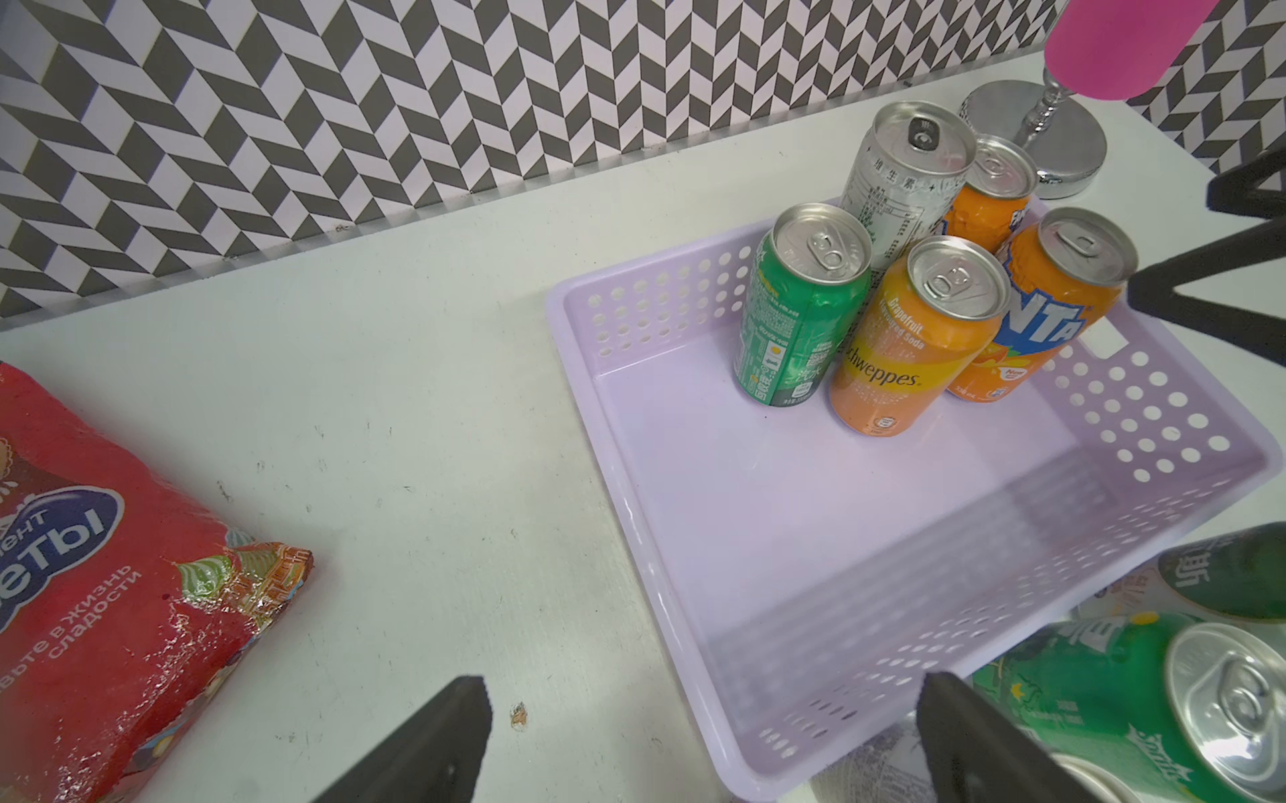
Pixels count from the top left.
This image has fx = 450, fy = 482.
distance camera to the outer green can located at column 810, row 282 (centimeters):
23.5
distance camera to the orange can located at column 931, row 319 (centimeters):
23.2
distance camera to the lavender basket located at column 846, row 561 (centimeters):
28.9
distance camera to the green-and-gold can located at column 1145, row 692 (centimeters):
16.9
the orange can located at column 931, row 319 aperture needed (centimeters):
6.0
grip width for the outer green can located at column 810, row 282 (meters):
0.060
